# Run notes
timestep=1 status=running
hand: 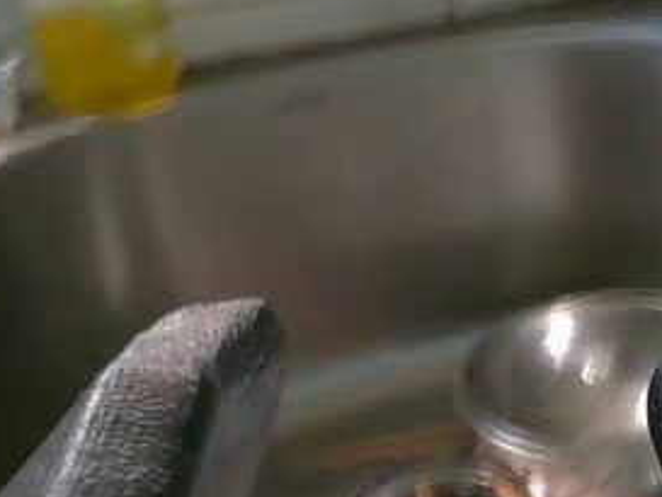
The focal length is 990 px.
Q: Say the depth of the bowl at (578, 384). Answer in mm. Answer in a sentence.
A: The bowl at (578, 384) sits about 531 millimeters away.
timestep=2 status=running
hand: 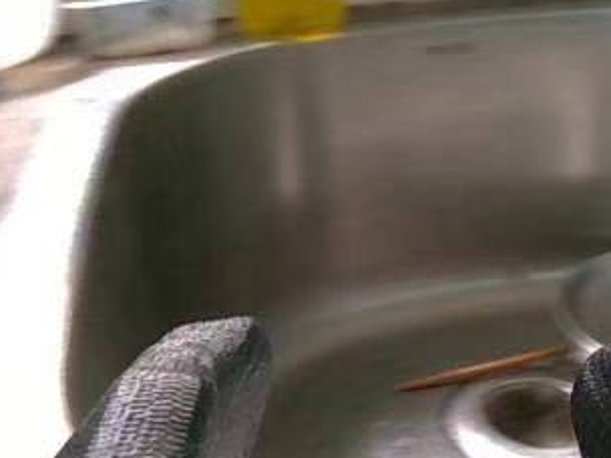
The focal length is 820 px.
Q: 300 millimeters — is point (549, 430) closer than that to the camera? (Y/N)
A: N
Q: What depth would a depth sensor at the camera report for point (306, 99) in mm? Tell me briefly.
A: Looks like 525 millimeters.
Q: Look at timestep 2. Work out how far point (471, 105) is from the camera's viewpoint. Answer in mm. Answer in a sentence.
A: It's 556 millimeters away.
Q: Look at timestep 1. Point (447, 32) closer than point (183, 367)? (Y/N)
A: N
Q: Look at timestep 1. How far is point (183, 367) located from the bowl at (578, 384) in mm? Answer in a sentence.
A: I get 481 millimeters.
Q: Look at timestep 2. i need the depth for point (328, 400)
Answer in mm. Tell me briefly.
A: About 513 millimeters.
